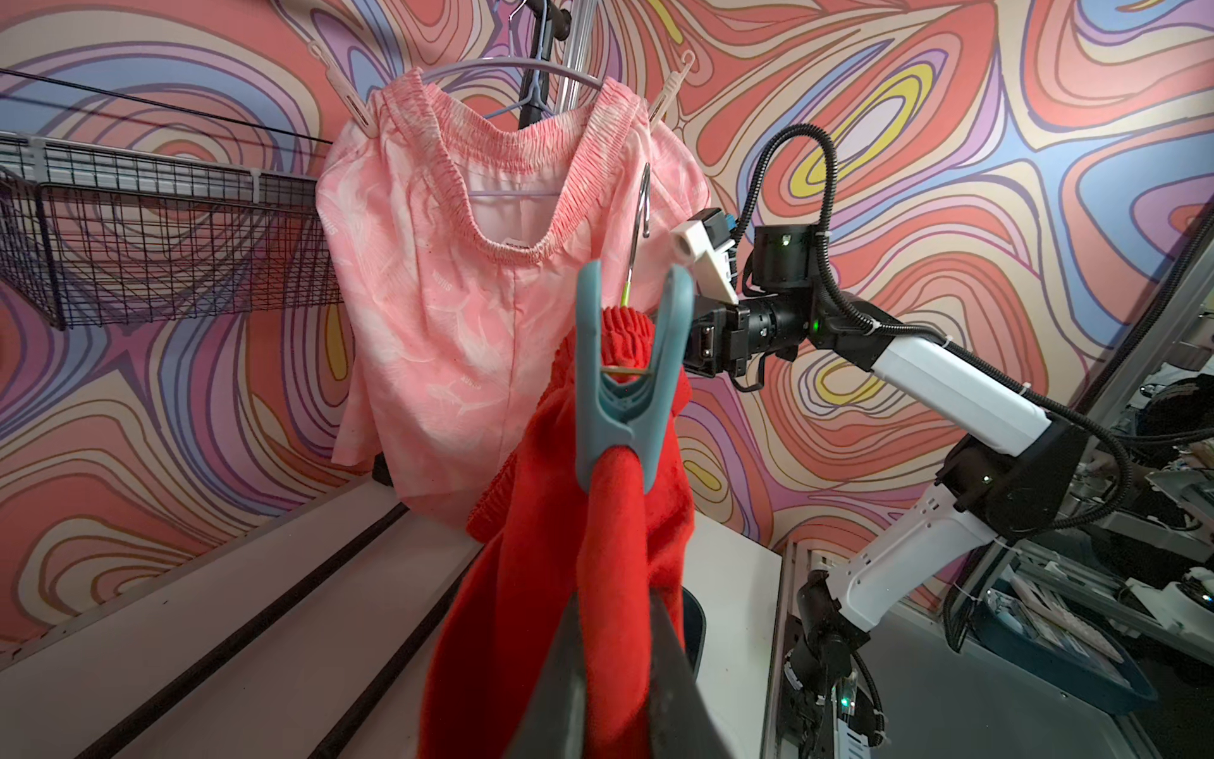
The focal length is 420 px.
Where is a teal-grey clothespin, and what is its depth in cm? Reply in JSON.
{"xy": [621, 412], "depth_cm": 9.1}
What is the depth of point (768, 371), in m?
0.834
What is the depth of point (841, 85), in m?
0.684
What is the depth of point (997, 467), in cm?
44.2
